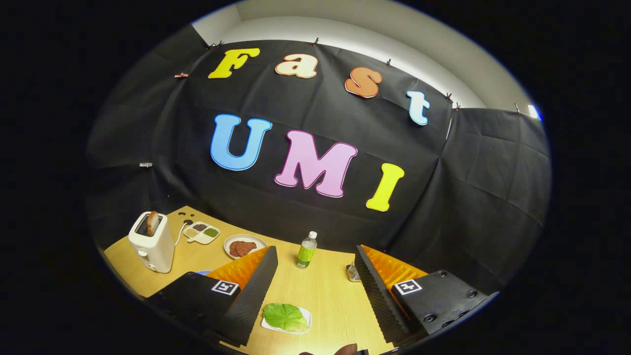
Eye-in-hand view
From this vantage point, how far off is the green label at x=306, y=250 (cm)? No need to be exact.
Approximately 58 cm
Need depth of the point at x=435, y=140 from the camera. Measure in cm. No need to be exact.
Approximately 75 cm
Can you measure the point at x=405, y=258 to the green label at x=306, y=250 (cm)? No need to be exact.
Approximately 65 cm
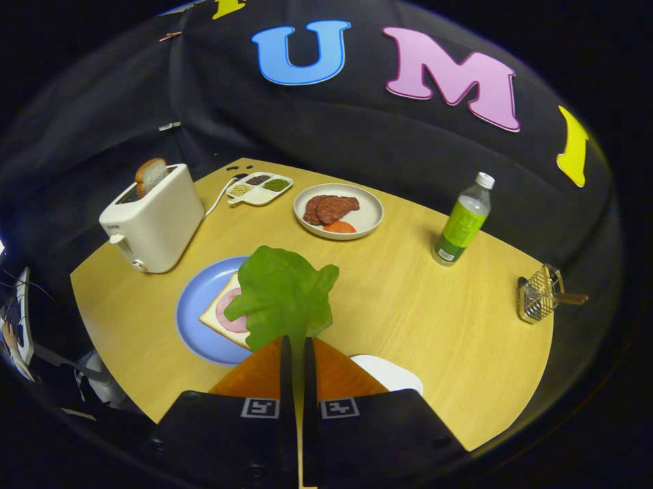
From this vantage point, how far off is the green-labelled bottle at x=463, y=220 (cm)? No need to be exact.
Approximately 33 cm
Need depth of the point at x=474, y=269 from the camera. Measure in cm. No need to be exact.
Approximately 41 cm
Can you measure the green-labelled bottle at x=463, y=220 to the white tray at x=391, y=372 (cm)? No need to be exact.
Approximately 30 cm
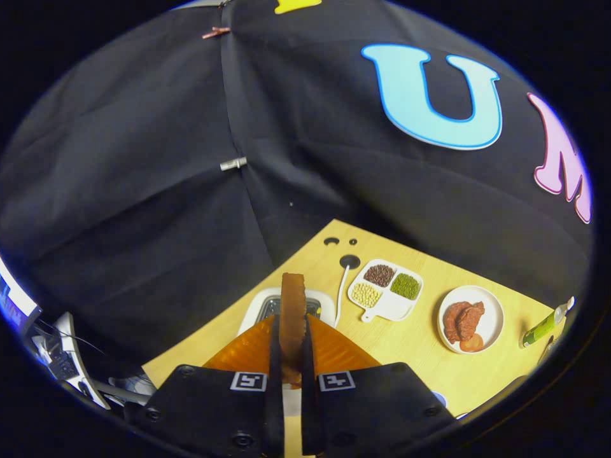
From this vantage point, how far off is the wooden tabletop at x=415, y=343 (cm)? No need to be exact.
Approximately 33 cm
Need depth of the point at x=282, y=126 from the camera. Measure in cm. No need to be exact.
Approximately 62 cm
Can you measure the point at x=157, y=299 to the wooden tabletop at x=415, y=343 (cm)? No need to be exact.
Approximately 89 cm
